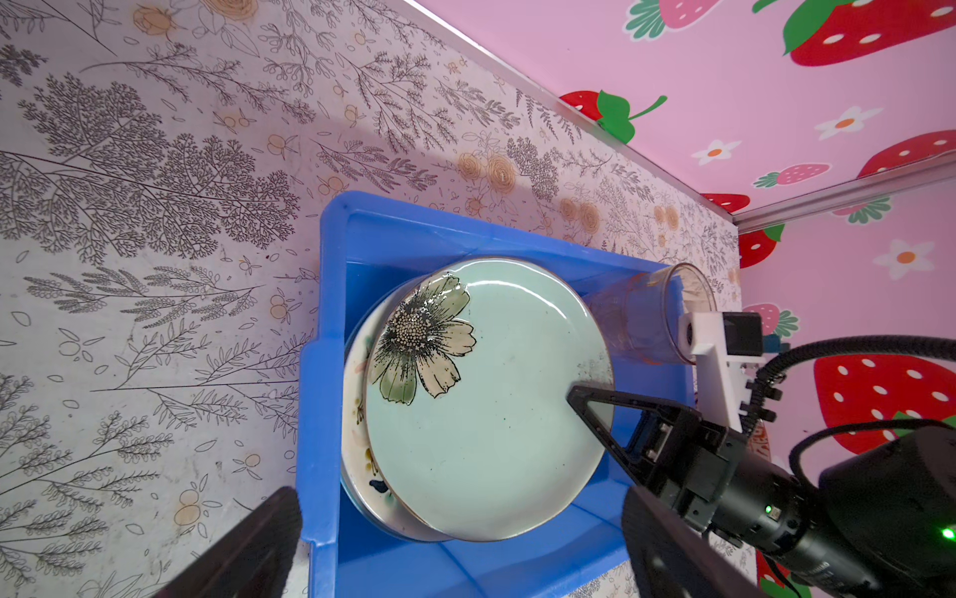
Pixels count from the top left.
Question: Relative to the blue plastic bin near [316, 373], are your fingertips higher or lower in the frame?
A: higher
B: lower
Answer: B

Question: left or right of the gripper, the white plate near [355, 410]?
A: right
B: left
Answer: B

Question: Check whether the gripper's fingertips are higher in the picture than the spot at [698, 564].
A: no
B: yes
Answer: B

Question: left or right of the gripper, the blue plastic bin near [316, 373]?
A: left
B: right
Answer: A

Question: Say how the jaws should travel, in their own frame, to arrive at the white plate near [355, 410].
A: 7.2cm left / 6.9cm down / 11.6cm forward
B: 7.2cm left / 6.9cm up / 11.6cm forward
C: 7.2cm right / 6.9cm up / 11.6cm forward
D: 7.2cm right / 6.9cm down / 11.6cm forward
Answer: A

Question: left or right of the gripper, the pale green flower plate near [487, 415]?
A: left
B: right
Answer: B

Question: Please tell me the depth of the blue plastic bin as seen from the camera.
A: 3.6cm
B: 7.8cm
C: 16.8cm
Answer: C

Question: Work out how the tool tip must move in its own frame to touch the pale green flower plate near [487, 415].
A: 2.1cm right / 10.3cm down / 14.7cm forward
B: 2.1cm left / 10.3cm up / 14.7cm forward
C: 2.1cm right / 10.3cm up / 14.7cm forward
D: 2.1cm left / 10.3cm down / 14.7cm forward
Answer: A

